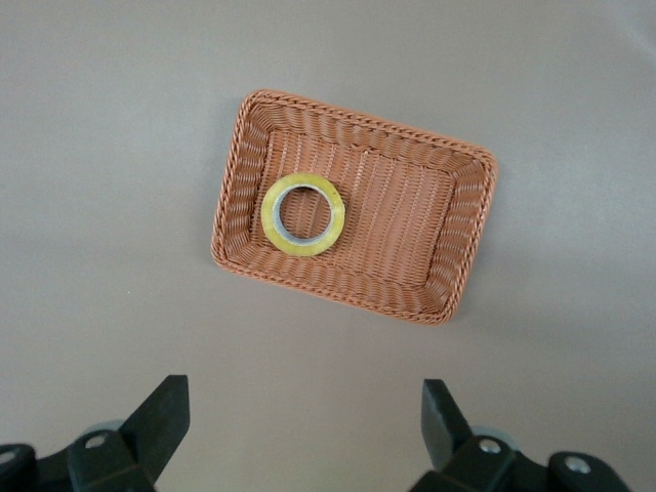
Q: How far back from the lens is point (165,355)?
A: 62.8 centimeters.
Q: How far back from the lens is point (502,56)?
A: 54.2 centimeters.
Q: How far back from the lens is point (325,268)?
A: 59.2 centimeters.
Q: How far back from the lens is point (260,474)?
A: 65.1 centimeters.
Q: How far back from the lens is point (67,86)?
A: 57.3 centimeters.
Q: How far back from the lens is point (532,53)?
A: 54.0 centimeters.
Q: What's the distance from my viewpoint to point (73,134)?
A: 58.3 centimeters.
Q: What is the distance between point (260,474) and point (165,355), measured point to point?
A: 25.2 centimeters.
